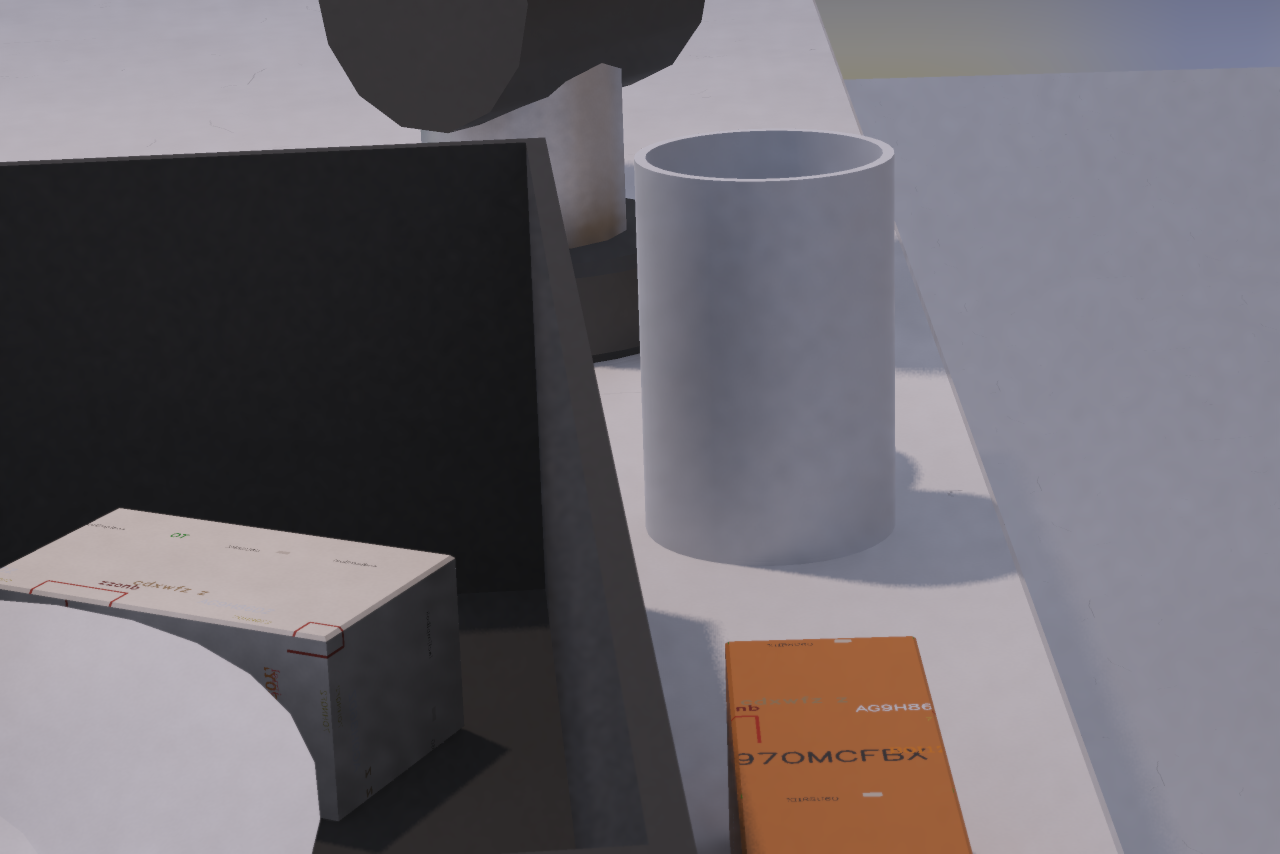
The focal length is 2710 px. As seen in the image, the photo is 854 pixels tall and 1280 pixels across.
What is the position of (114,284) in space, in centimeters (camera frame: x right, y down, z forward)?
(-12.9, -3.5, 66.6)

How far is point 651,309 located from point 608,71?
21.9 cm

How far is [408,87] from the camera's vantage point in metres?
0.899

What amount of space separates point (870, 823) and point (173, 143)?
89.8cm

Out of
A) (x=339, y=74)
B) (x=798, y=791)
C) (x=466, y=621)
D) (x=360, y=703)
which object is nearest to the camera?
(x=798, y=791)

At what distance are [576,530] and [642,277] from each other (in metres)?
0.270

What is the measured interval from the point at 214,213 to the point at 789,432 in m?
0.159

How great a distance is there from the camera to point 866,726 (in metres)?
0.507

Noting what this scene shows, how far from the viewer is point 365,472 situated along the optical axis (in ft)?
2.248

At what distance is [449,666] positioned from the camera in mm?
605

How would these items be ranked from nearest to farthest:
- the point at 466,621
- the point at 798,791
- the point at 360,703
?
the point at 798,791, the point at 360,703, the point at 466,621

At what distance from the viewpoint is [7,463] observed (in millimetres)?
678

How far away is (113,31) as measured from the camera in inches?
64.74

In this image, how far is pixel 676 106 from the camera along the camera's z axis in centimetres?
135.2

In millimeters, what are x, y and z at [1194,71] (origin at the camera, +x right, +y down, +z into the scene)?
(1002, -643, 4890)

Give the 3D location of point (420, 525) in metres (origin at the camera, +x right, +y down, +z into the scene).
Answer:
(-0.056, 0.025, 0.691)

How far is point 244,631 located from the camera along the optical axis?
1.853 feet

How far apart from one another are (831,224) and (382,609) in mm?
182

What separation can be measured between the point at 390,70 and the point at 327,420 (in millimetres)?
250

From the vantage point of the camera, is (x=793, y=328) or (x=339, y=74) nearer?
(x=793, y=328)

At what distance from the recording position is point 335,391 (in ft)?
2.226

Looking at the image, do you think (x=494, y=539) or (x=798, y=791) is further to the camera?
(x=494, y=539)
